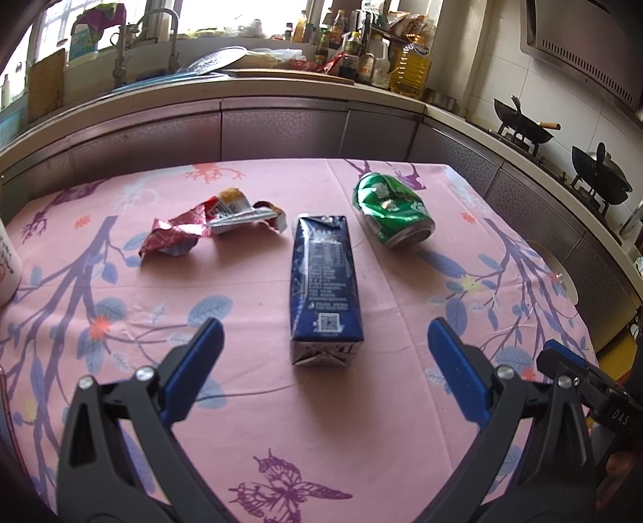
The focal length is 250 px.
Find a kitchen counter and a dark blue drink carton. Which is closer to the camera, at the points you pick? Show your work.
Kitchen counter: pixel (281, 87), depth ~ 50.4 cm
Dark blue drink carton: pixel (324, 288), depth ~ 16.0 cm
Depths: 16.0 < 50.4
Closer to the camera: dark blue drink carton
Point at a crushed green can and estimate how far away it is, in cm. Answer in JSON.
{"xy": [392, 213], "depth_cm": 25.3}
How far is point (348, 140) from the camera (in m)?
0.75
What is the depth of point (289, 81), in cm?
50.3
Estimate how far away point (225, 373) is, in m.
0.15
